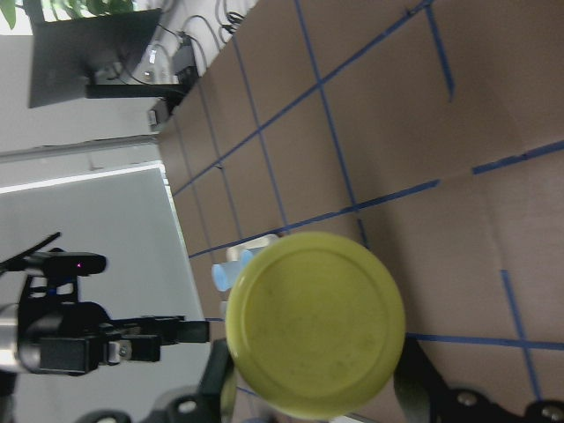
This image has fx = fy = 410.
- Camera-to-bright yellow IKEA cup at pixel 315,317 range, in metres?
- 0.132 m
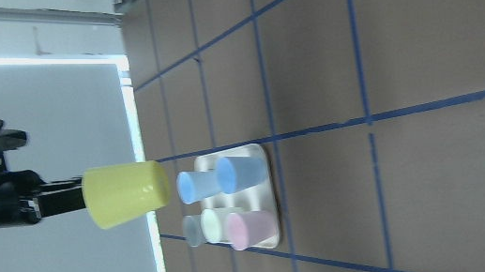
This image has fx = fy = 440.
- Camera-to-bright yellow IKEA cup at pixel 121,192 range, in metres?
- 0.599 m
